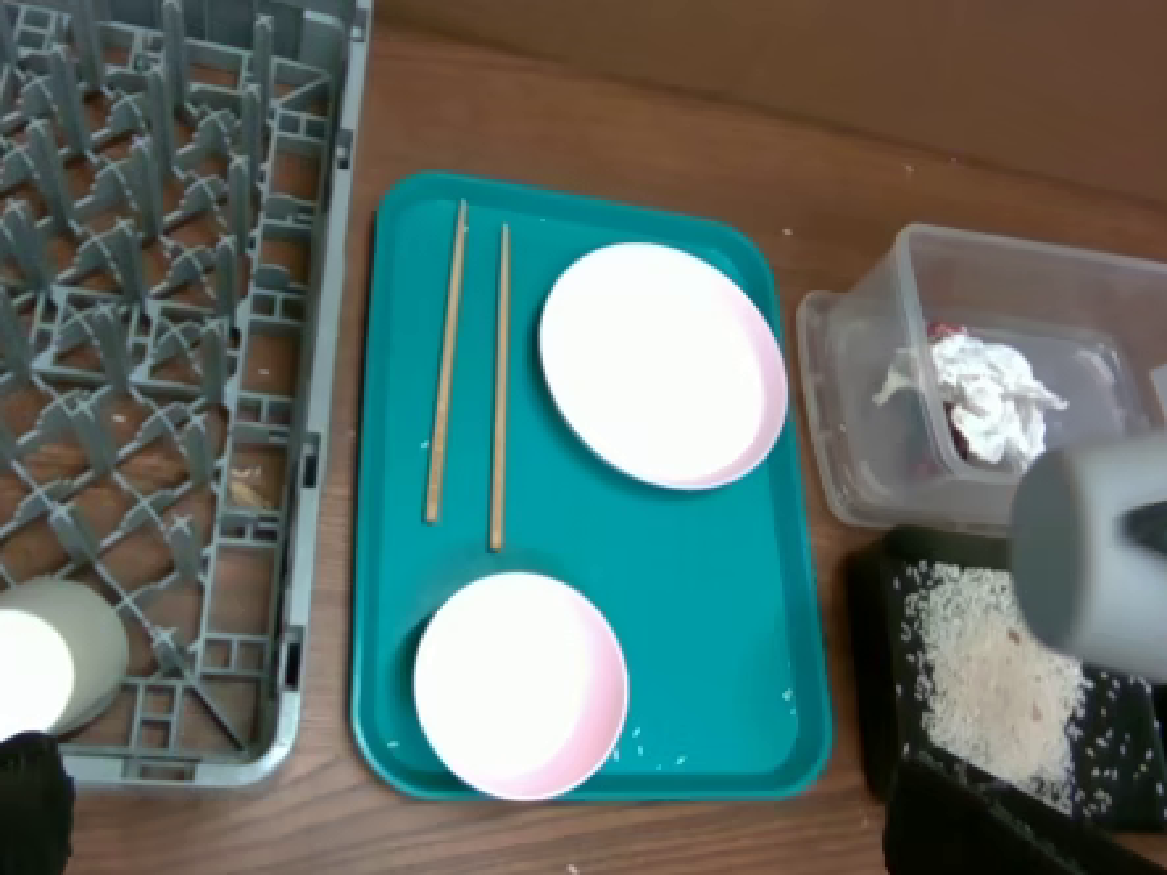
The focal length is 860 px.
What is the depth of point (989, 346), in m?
0.628
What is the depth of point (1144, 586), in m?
0.350
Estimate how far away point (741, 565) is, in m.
0.572
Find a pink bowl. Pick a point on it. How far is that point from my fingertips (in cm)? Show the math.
Where the fingertips would meet: pixel (473, 779), depth: about 9.5 cm
Pink bowl: pixel (522, 686), depth: about 48.0 cm
Forward = object depth - fingertip depth = 48.0 - 9.5 = 38.5 cm
Right of the fingertips: about 2.4 cm
Down from the fingertips: about 8.4 cm
Straight-line distance = sqrt(forward^2 + right^2 + down^2) = sqrt(38.5^2 + 2.4^2 + 8.4^2) = 39.5 cm
